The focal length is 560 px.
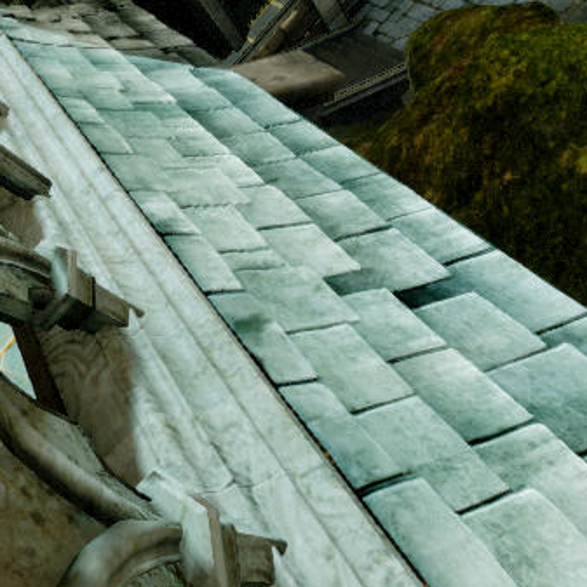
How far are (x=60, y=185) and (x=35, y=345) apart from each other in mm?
887

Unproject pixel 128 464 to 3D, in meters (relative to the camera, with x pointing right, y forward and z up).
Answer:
(-0.48, 1.52, -0.49)

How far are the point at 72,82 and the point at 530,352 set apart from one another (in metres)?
3.33

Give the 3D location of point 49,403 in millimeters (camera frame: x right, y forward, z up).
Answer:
(-921, 1950, -415)

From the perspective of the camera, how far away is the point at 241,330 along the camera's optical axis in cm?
203

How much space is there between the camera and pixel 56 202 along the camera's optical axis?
8.01ft

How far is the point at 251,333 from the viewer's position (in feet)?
6.64

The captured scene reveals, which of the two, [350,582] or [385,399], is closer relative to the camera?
[350,582]

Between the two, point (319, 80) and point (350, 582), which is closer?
point (350, 582)

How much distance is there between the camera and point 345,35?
21716mm

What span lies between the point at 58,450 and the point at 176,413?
70 cm

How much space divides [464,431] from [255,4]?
73.1ft

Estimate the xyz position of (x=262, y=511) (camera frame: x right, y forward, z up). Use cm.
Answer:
(-9, 146, -59)

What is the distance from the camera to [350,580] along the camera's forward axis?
1.34m

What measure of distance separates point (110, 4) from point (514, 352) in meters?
5.48

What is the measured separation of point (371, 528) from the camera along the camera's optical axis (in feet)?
4.76

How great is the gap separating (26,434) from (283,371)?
3.60 ft

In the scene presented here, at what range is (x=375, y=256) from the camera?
2.84 m

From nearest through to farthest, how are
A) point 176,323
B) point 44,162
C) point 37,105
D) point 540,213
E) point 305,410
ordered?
point 305,410 < point 176,323 < point 44,162 < point 37,105 < point 540,213

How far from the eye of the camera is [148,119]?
3.62 meters

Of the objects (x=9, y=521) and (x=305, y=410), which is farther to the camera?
(x=305, y=410)

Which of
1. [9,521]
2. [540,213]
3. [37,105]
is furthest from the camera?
[540,213]

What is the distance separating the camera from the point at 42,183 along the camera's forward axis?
250cm
